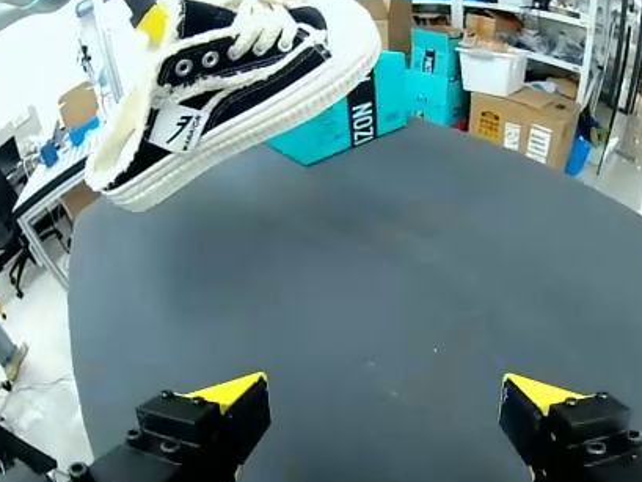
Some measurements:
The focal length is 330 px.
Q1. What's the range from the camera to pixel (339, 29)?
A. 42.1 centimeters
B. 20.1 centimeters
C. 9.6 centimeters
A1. B

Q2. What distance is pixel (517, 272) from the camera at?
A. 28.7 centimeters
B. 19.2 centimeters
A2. A

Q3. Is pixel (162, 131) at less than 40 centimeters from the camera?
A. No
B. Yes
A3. B

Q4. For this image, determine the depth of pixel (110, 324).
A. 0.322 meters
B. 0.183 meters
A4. A

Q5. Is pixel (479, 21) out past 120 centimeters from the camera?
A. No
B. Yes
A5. B

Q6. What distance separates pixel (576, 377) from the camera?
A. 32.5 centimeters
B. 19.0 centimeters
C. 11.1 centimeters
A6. B

